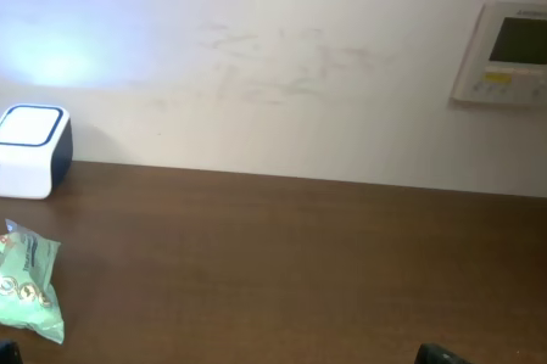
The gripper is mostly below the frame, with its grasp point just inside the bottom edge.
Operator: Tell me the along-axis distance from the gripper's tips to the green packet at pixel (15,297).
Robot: Around 17.3 centimetres to go.
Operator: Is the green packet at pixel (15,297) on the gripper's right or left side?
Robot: left
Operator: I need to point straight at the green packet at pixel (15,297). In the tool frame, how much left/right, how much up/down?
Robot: The gripper should go 15.3 centimetres to the left and 10.8 centimetres down.
